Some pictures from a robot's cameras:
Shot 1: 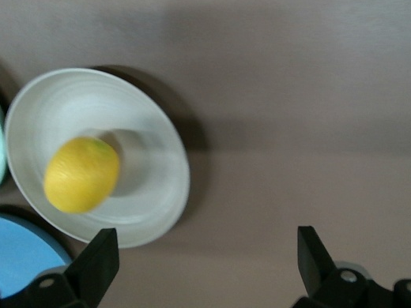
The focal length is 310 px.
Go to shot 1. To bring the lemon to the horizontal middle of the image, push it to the right.
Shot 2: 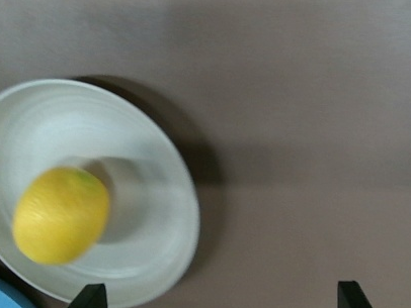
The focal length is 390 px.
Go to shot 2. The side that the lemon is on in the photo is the left.
